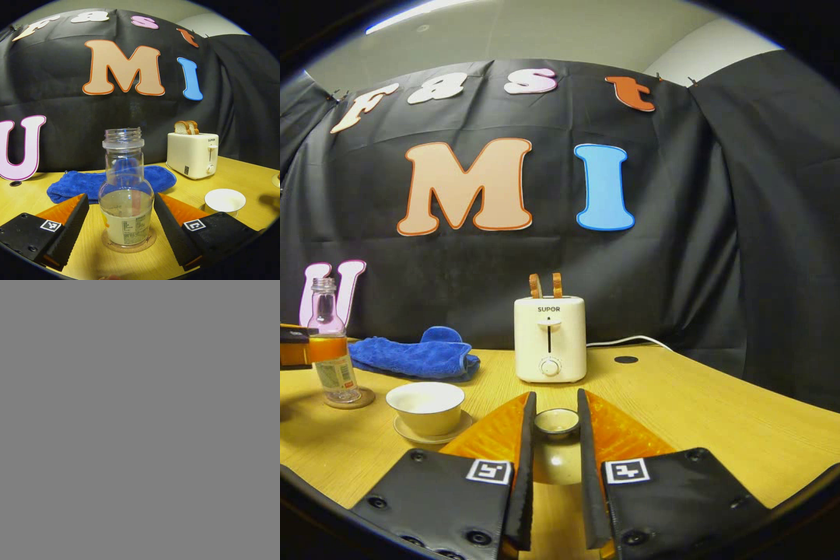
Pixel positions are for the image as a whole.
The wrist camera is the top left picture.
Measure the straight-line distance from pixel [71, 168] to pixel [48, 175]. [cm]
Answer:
Roughly 11.7 cm.
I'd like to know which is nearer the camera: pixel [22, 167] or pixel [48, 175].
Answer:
Pixel [22, 167].
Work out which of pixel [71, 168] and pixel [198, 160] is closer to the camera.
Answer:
Pixel [198, 160].
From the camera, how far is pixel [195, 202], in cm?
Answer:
Roughly 26.0 cm.
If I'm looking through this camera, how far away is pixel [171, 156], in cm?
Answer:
Roughly 53.6 cm.
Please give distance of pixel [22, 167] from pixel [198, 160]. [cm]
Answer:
Roughly 65.7 cm.
